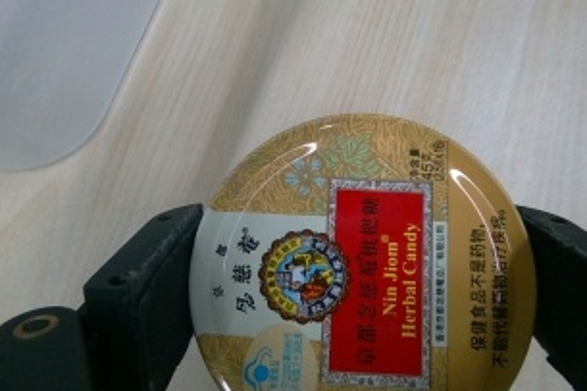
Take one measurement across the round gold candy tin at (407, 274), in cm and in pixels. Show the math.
True span ≈ 6.7 cm
Endpoints: (191, 274), (534, 274)
Span in pixels = 534 − 191 = 343 px
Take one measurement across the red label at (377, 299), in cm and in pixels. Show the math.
True span ≈ 3.4 cm
Endpoints: (376, 372), (379, 191)
Span in pixels = √((379 − 376)² + (372 − 191)²) = 181 px
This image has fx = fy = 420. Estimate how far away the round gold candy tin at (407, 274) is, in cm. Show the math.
Depth = focal length × true span / span in pixels = 420 × 6.7 / 343 = 8.2 cm
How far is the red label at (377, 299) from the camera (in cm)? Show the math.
Depth = focal length × true span / span in pixels = 420 × 3.4 / 181 = 7.9 cm
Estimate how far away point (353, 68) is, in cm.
14.0
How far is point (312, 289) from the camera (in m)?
0.080
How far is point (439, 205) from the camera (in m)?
0.081
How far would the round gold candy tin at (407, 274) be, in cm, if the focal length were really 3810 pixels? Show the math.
Depth = focal length × true span / span in pixels = 3810 × 6.7 / 343 = 74.4 cm
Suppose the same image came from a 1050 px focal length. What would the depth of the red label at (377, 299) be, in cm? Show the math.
Depth = focal length × true span / span in pixels = 1050 × 3.4 / 181 = 19.7 cm
